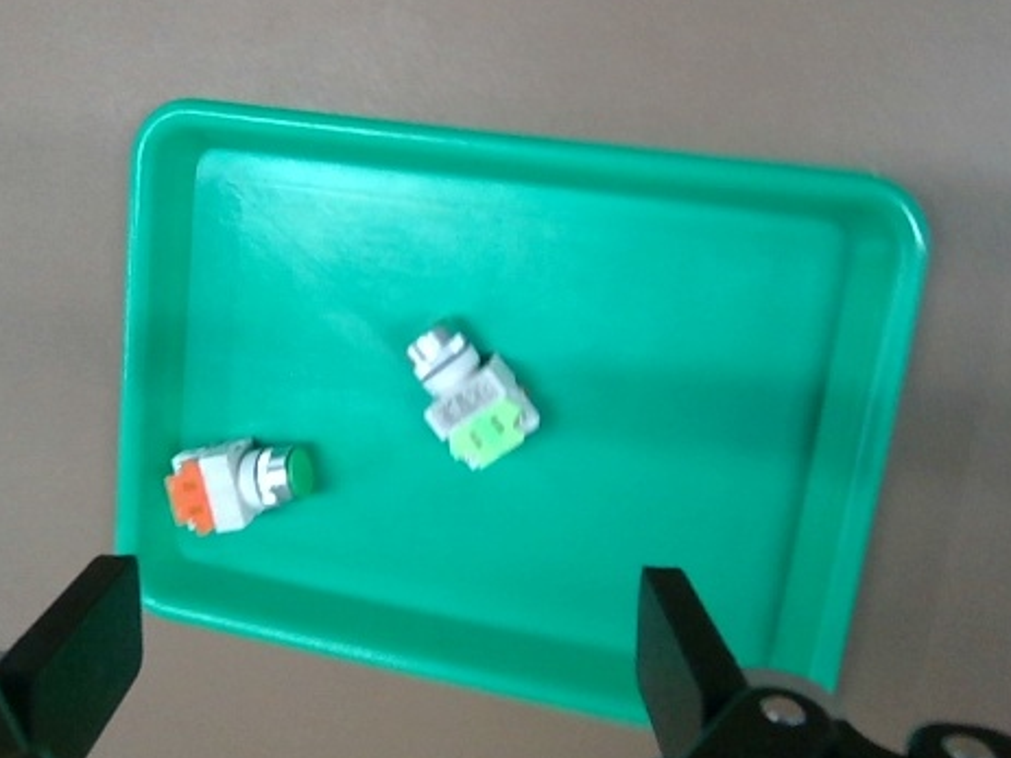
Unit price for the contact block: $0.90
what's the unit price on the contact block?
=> The contact block's unit price is $0.90.
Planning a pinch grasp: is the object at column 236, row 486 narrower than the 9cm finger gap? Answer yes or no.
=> Yes
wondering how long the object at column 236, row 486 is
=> Roughly 6.8cm
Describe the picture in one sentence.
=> A wrist-camera view with black gripper fingers at the bottom edge shows two small push-button or switch-like parts lying in a green tray on a grey-brown surface.
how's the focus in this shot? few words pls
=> Slightly soft overall
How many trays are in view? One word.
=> One
